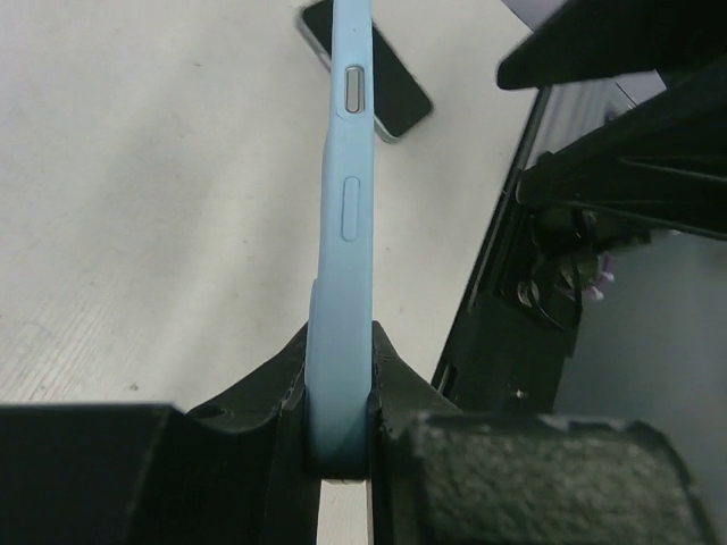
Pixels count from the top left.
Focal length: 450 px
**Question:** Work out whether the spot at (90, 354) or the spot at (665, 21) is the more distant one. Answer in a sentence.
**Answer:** Checking the spot at (90, 354) against the spot at (665, 21), the farther from the camera turns out to be the spot at (90, 354).

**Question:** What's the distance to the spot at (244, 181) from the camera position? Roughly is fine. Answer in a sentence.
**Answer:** The depth at the spot at (244, 181) is 36 cm.

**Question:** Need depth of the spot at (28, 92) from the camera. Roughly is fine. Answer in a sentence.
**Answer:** The spot at (28, 92) lies at roughly 30 cm from the camera.

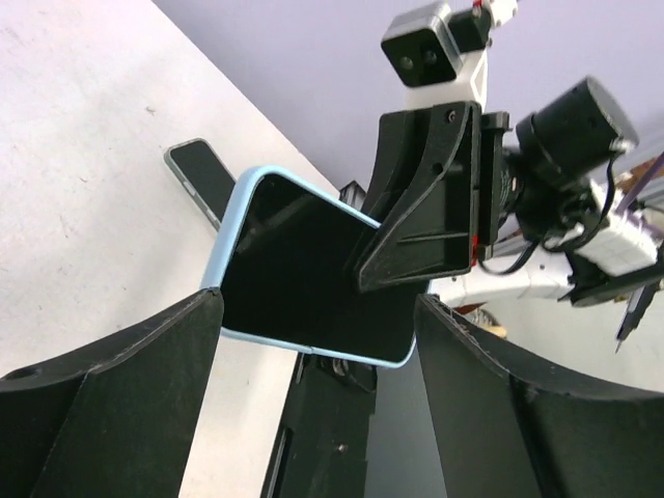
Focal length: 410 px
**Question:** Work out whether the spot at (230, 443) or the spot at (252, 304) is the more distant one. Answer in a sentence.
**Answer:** Checking the spot at (230, 443) against the spot at (252, 304), the farther from the camera turns out to be the spot at (230, 443).

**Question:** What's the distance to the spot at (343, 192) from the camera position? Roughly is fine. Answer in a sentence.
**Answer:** The depth at the spot at (343, 192) is 80 cm.

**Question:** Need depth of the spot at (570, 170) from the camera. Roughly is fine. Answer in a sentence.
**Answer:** The spot at (570, 170) lies at roughly 28 cm from the camera.

